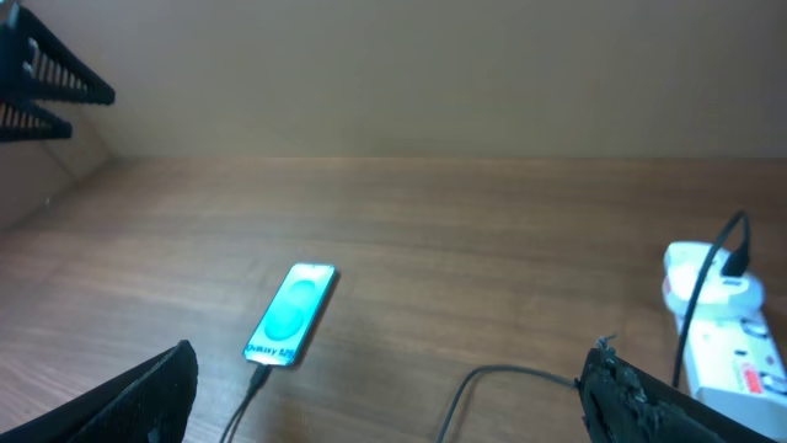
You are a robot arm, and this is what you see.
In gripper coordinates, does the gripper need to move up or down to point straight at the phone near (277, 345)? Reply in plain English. Move down.
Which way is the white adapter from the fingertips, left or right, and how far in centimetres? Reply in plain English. 28.5 centimetres right, approximately.
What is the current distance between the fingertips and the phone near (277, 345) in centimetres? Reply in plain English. It measures 40.2 centimetres.
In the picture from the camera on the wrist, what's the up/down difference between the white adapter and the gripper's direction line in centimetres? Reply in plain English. 18.4 centimetres down.
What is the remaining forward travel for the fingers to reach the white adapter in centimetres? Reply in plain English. The white adapter: 17.3 centimetres.
